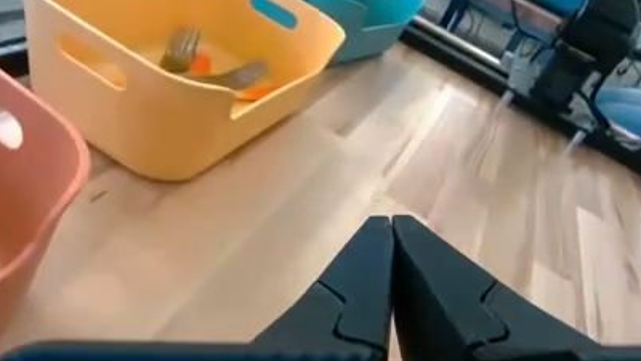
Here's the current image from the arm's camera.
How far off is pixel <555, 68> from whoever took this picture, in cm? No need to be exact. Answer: Its depth is about 67 centimeters.
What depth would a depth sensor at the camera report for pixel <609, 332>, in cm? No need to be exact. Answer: Estimated at 37 centimeters.
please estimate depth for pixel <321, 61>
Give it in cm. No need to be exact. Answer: Looks like 41 centimeters.
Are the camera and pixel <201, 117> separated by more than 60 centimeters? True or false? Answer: False.
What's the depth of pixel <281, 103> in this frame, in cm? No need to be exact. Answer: 37 centimeters from the camera.
